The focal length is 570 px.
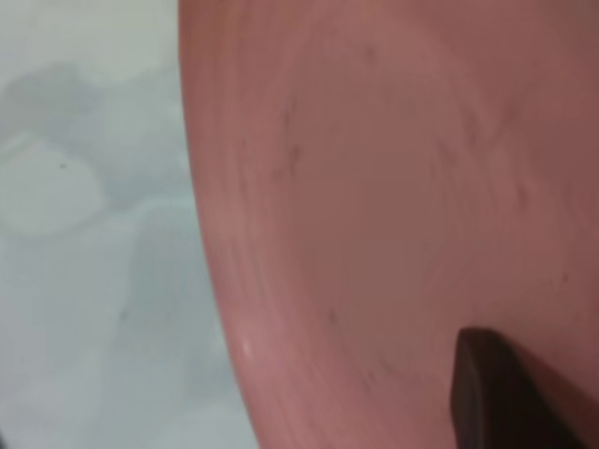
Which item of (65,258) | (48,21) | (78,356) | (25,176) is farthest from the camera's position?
(48,21)

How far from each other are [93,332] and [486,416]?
0.334 m

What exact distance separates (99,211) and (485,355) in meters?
0.371

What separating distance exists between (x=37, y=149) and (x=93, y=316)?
0.180 m

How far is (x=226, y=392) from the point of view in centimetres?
33.3

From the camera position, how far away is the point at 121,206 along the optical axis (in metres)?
0.427

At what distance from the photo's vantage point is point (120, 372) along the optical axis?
14.17 inches

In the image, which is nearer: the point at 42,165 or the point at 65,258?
the point at 65,258

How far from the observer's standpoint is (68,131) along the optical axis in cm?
48.5

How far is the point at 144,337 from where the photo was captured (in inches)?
14.45

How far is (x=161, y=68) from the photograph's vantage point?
488 mm

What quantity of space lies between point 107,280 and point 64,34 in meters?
0.289

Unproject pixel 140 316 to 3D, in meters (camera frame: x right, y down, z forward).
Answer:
(-0.101, 0.058, 0.375)

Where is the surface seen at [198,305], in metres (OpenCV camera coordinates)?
(-0.062, 0.049, 0.367)

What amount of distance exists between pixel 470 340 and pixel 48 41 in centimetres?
55.7

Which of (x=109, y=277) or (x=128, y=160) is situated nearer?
(x=109, y=277)

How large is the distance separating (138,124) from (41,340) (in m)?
0.183

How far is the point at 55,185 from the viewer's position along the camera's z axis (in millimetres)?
458

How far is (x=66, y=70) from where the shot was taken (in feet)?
1.721

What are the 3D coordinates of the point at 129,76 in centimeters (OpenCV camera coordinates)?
(-14.3, -13.3, 49.5)

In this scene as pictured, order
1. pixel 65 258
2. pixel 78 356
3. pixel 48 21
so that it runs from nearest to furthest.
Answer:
pixel 78 356, pixel 65 258, pixel 48 21

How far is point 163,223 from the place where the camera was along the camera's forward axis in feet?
1.340

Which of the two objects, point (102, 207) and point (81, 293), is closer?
point (81, 293)
